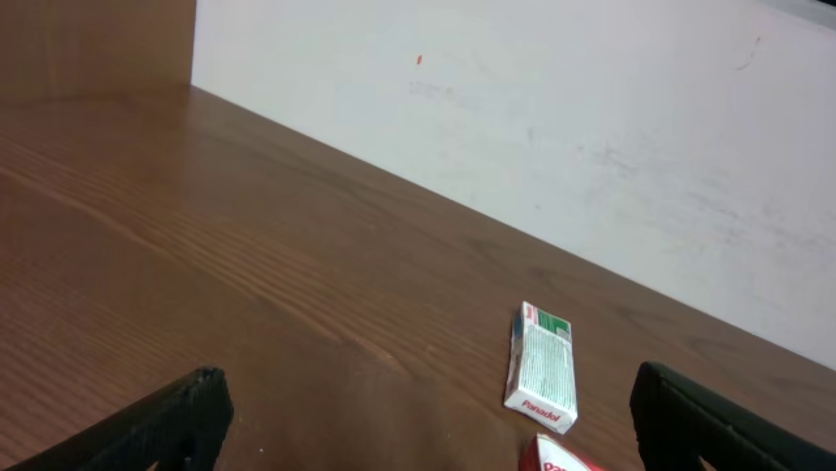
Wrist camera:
Relative to the TCP, is the box at (542,369) off to the right? yes
The box at (542,369): still ahead of the fingertips after they advance 27 cm in the direction they face? no
